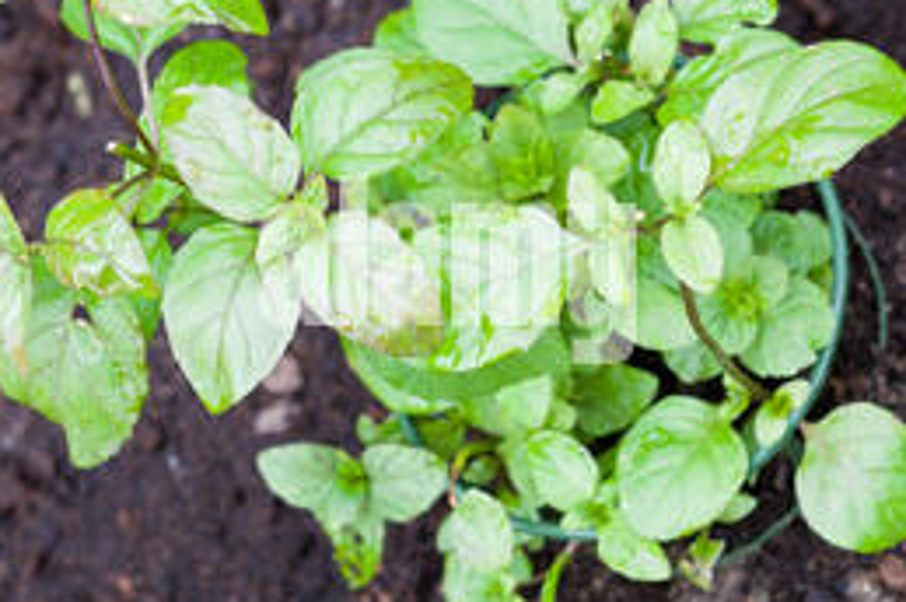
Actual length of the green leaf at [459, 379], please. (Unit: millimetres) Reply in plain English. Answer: Looks like 61 mm.
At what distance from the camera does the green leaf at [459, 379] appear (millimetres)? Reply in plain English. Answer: Depth: 654 mm.
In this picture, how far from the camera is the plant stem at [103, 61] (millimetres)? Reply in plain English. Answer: Roughly 634 mm from the viewpoint.
